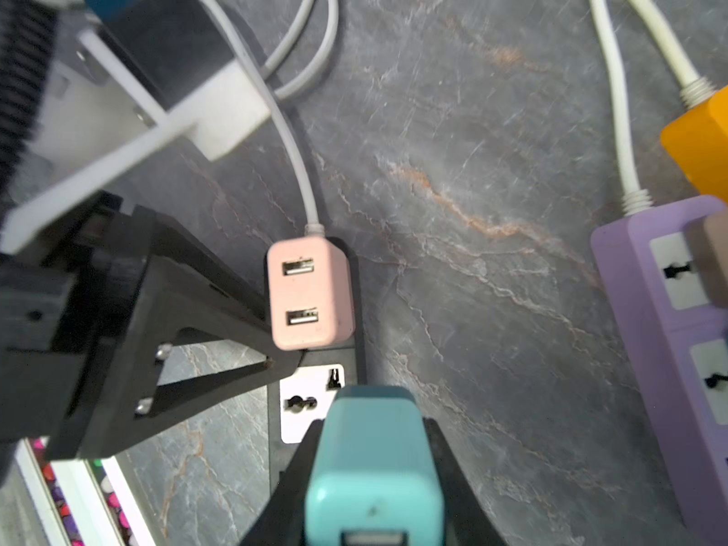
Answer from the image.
Q: What distance is the bare white socket near 307,406 from the camera at?
A: approximately 159 mm
Q: If I'm looking through this camera, how far away is the pink plug near 310,299?
A: approximately 118 mm
Q: What is the depth value of the teal plug near 373,462?
A: approximately 62 mm
Q: Is the spot at pixel 334,73 in front of the spot at pixel 298,362, as seen from the camera? (yes/no)
A: no
